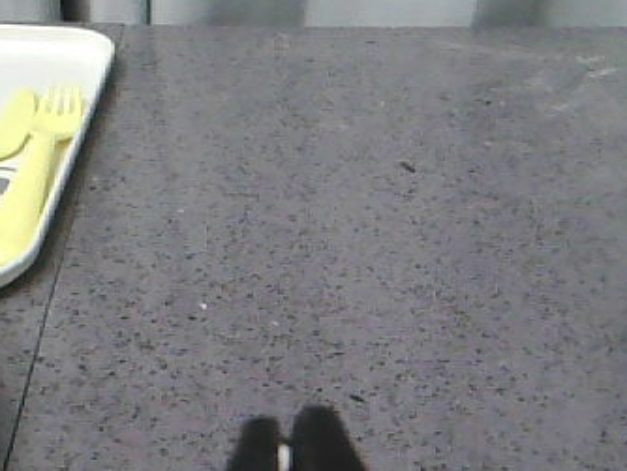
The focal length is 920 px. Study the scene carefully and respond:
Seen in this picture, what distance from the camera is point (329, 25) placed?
2.223 ft

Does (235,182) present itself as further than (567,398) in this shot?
Yes

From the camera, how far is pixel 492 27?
67.9cm

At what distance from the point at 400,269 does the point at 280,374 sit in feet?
0.290

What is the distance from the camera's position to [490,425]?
1.122 feet

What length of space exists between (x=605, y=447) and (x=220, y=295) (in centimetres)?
16.4

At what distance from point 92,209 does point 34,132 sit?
71 millimetres

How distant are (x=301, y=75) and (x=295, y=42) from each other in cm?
5.3

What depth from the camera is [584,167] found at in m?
0.502

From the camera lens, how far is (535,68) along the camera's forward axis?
60.5 centimetres

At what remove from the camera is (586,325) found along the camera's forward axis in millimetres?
392

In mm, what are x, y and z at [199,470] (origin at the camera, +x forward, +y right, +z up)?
(317, -39, -80)

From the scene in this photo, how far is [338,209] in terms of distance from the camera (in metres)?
0.456

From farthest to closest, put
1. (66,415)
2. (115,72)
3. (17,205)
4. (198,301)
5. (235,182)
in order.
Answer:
(115,72), (235,182), (17,205), (198,301), (66,415)

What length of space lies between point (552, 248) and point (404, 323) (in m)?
0.095

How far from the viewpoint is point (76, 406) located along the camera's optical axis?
0.339m

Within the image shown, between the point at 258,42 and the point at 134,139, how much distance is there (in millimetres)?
154

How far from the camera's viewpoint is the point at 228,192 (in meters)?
0.464

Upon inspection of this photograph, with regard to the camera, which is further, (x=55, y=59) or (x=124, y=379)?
(x=55, y=59)

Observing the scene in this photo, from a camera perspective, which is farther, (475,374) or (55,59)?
(55,59)

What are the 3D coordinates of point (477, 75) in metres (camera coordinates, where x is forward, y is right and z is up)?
(0.592, 0.104, 0.102)

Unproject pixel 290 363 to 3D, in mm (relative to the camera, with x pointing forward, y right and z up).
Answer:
(363, -9, -50)

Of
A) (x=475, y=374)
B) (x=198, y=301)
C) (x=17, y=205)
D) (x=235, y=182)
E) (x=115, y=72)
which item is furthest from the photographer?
(x=115, y=72)
